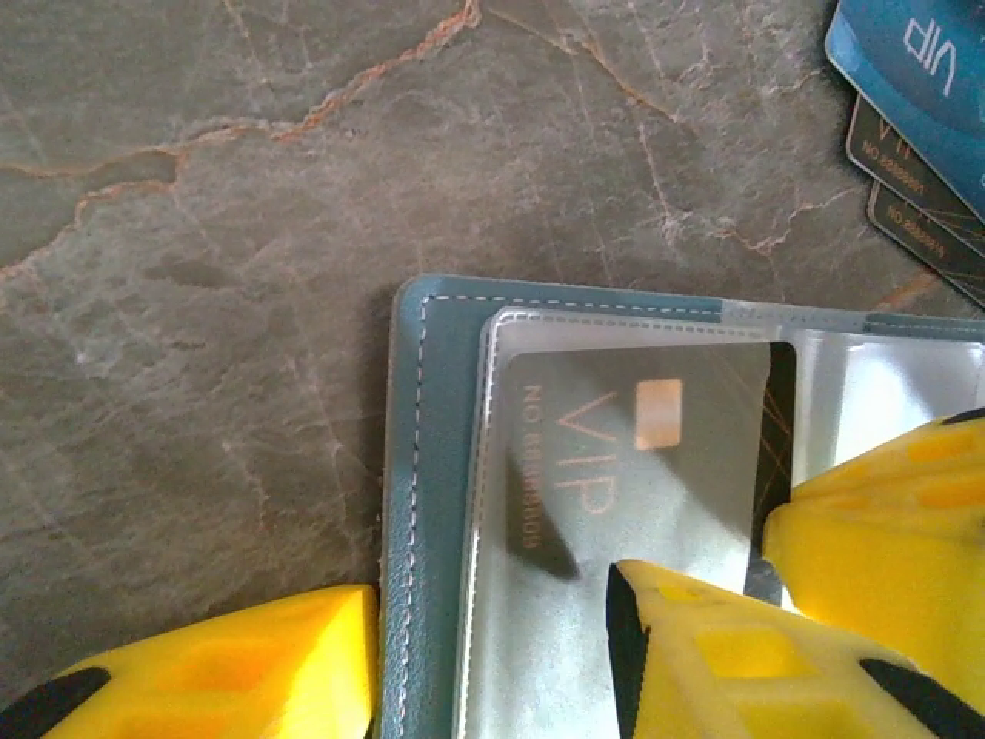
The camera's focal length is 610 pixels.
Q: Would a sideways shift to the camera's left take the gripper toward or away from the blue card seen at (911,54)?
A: away from
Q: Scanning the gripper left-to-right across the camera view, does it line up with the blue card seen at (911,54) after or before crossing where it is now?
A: after
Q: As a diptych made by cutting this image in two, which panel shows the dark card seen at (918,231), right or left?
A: right
